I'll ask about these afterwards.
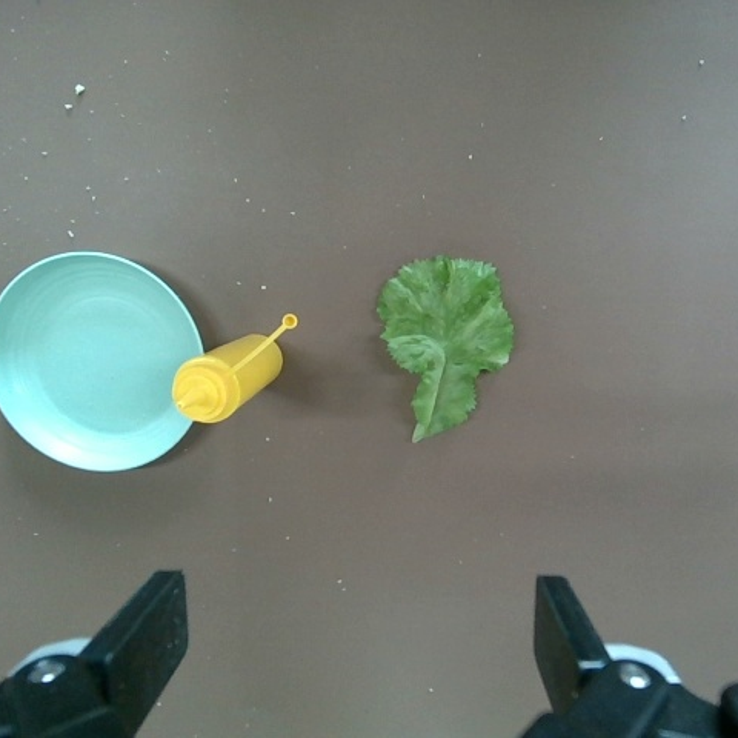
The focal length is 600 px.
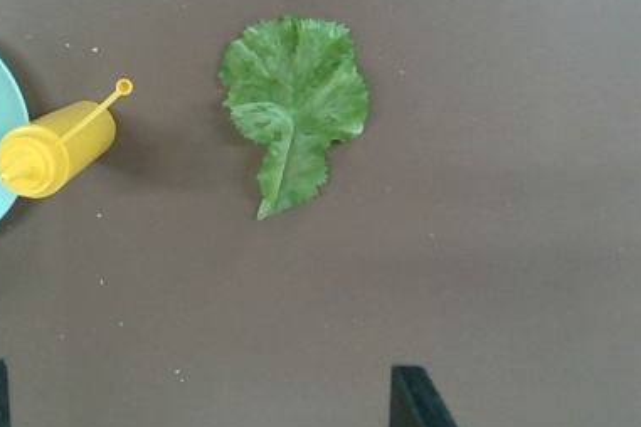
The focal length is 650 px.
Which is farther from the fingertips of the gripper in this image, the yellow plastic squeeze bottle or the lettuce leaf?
The lettuce leaf

